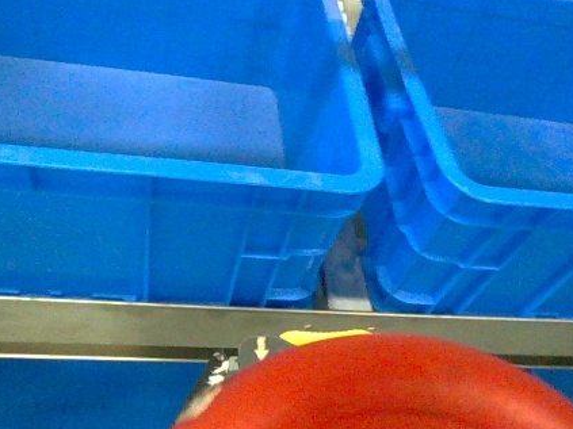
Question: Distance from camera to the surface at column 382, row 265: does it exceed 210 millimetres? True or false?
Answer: True

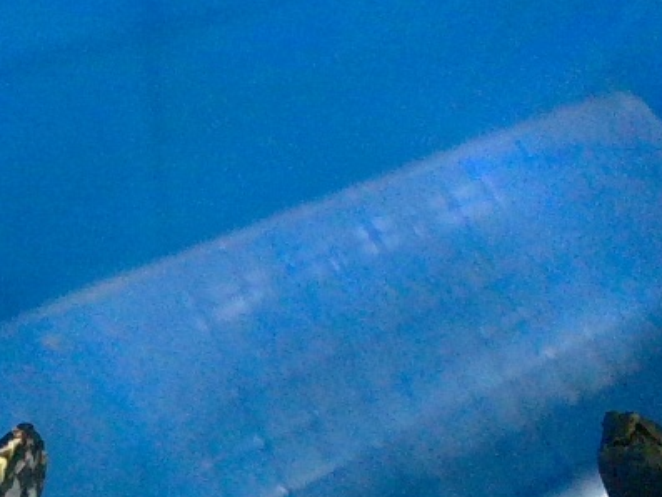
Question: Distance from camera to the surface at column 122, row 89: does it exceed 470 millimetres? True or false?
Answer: False

